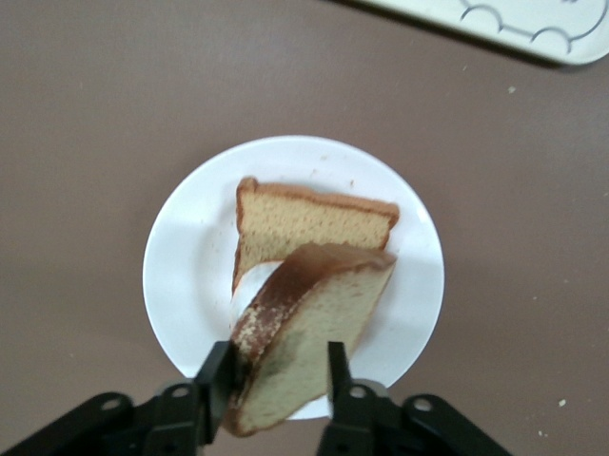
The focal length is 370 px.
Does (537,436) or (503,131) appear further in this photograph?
(537,436)

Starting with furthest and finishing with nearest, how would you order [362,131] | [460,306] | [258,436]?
1. [258,436]
2. [460,306]
3. [362,131]

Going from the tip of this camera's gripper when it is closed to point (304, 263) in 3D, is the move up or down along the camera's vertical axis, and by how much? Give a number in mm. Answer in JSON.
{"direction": "up", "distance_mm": 45}

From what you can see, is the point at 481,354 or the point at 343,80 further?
the point at 481,354

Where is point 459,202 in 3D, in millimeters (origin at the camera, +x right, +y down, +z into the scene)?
(125, -22, 301)

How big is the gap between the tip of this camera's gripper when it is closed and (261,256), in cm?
11.7

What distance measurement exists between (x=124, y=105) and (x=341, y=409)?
0.882 feet

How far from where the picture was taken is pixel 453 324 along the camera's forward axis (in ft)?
1.064

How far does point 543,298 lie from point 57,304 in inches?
16.55

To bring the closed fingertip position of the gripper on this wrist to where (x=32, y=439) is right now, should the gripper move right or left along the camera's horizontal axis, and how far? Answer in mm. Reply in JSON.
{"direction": "left", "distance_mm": 60}

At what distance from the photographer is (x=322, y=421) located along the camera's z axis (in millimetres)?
340

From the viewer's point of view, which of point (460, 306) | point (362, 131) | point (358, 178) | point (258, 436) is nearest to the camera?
point (358, 178)

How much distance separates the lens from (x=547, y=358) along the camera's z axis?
33.4cm

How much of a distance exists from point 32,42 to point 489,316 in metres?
0.423

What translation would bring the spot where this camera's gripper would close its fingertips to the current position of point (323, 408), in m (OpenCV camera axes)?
(0.024, 0.087, 0.136)

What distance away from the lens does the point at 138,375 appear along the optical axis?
0.327m

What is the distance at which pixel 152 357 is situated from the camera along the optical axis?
0.323 meters

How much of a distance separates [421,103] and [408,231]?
0.100m

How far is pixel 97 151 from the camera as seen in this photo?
0.931 feet

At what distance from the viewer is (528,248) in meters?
0.311

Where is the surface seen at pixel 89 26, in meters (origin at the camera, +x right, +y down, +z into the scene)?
(-0.157, -0.148, 0.265)

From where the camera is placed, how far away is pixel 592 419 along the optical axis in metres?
0.349

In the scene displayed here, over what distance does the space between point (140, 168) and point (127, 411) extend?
0.221 m

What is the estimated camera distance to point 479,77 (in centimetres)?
28.0

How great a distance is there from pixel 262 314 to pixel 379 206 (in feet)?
0.462

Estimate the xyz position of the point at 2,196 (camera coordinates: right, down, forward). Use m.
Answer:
(-0.241, -0.027, 0.289)

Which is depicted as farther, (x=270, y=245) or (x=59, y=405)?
(x=59, y=405)
